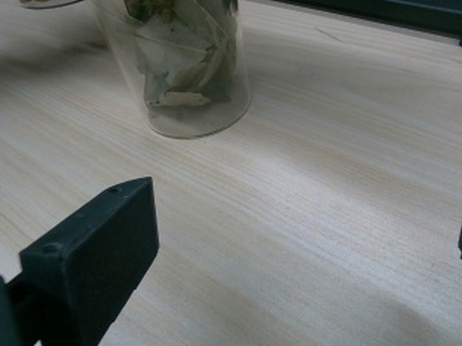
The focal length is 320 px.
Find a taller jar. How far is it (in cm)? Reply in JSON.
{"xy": [171, 28], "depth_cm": 13.6}
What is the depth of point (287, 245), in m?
0.130
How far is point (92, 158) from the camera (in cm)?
17.1
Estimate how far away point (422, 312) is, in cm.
11.1
